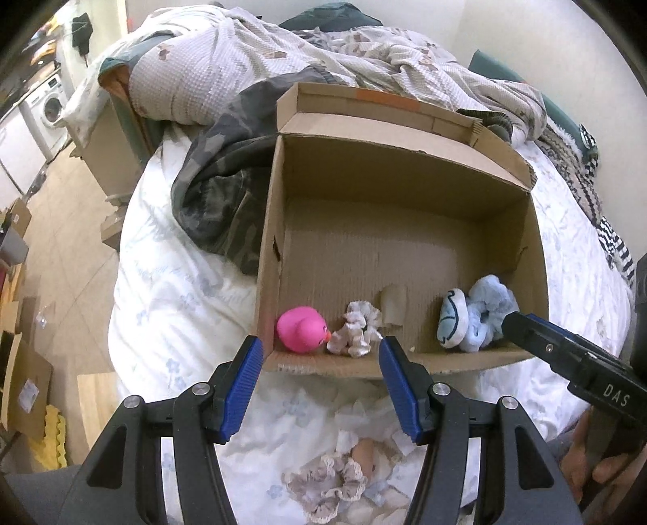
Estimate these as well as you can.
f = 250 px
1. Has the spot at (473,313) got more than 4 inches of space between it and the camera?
Yes
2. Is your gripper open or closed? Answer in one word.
Open
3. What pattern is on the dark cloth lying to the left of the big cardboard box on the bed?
It has a camouflage pattern in dark grey and green tones.
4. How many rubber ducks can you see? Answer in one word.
One
